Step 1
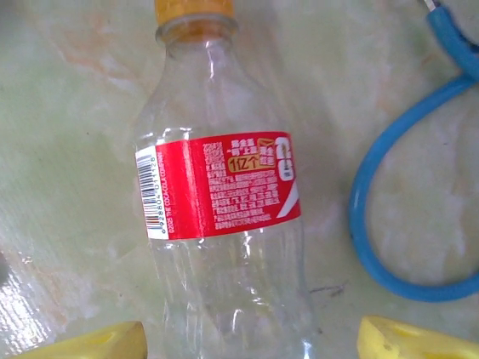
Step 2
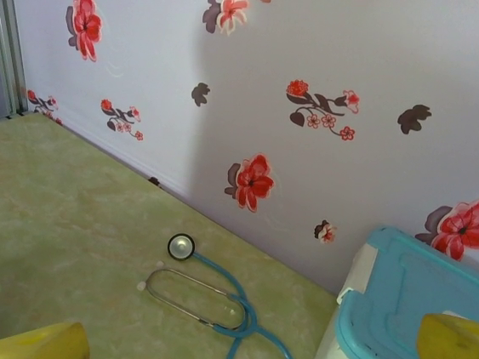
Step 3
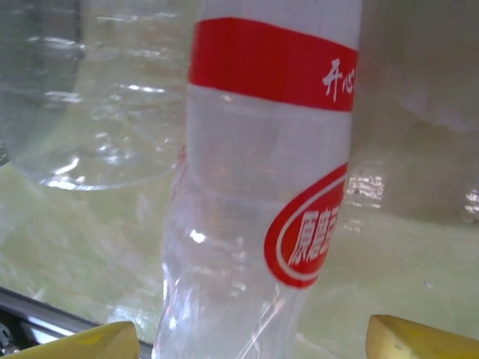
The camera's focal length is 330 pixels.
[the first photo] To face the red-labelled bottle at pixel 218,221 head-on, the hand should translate 1.0 cm left and 2.3 cm up.
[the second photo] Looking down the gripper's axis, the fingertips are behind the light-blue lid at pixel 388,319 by 20.1 cm.
